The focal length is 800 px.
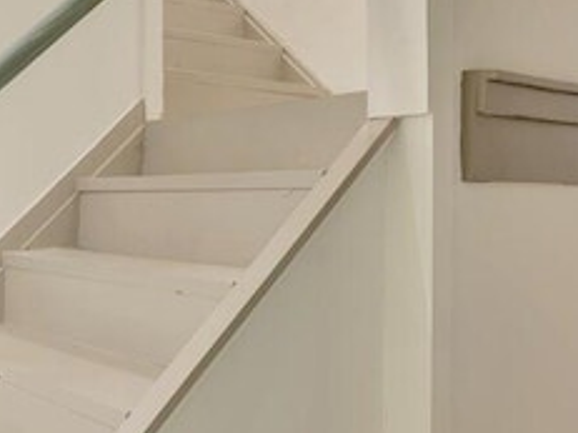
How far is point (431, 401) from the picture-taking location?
1656 mm

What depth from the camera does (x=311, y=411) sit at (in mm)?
1534

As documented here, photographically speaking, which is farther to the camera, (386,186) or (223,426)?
(386,186)

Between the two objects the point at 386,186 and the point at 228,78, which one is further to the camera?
the point at 228,78

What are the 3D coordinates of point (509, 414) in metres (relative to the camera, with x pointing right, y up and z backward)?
(0.46, -0.43, -1.90)

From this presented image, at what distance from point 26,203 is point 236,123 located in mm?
715

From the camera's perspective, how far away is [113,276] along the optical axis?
6.09 feet

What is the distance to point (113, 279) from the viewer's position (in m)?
1.86

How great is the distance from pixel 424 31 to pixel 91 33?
126 cm

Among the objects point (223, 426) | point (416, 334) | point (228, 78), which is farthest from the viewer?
point (228, 78)

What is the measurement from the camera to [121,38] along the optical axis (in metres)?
2.59

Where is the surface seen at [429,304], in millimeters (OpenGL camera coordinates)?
(254, -167, -1648)

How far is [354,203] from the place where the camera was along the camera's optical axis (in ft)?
5.35

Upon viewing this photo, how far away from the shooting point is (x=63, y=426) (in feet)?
5.17

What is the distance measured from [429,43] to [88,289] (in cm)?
97

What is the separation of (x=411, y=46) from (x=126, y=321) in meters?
0.87

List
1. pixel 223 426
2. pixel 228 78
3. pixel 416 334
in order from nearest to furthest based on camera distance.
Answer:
pixel 223 426 < pixel 416 334 < pixel 228 78

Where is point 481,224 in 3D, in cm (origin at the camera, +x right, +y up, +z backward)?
(38, -1, -180)

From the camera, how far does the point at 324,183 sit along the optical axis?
157cm

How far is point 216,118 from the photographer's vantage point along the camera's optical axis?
7.52 feet

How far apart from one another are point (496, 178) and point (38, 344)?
3.75ft

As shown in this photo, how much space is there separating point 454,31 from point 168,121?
1.11 m
